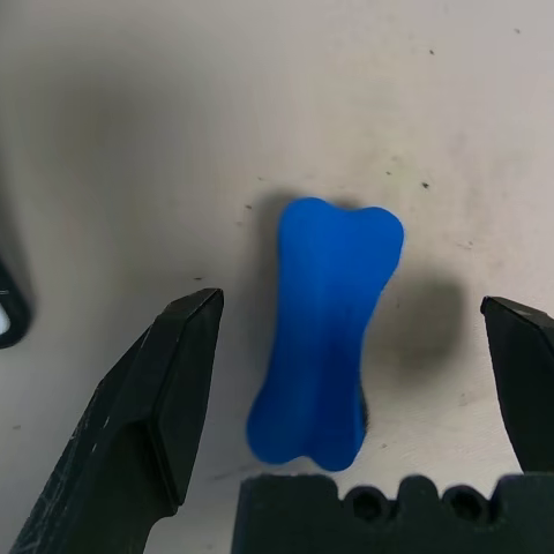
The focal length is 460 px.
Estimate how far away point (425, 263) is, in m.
0.134
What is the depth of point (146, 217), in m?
0.137
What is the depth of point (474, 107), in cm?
13.3
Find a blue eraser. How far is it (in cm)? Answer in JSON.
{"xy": [339, 254], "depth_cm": 12.5}
